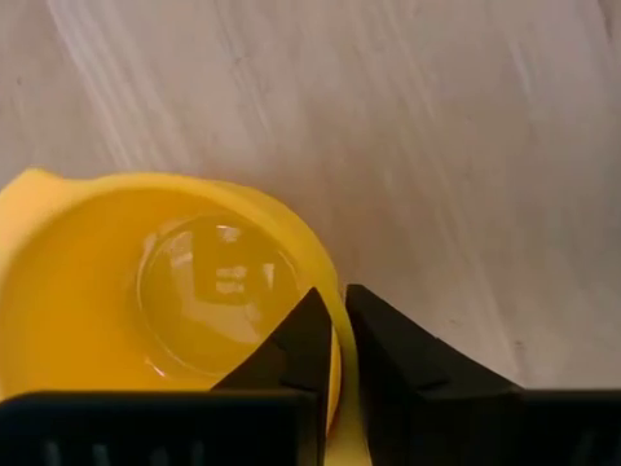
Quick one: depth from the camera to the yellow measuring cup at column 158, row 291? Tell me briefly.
Its depth is about 12.6 centimetres.
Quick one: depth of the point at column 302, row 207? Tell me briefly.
Depth: 12.2 centimetres.
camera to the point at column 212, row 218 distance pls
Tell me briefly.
Depth: 12.1 centimetres.
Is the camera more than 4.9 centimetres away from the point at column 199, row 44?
Yes
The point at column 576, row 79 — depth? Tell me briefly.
Around 11.1 centimetres.
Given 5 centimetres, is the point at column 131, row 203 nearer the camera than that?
No
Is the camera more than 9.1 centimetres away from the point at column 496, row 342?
Yes
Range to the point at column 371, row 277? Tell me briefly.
12.4 centimetres, roughly.
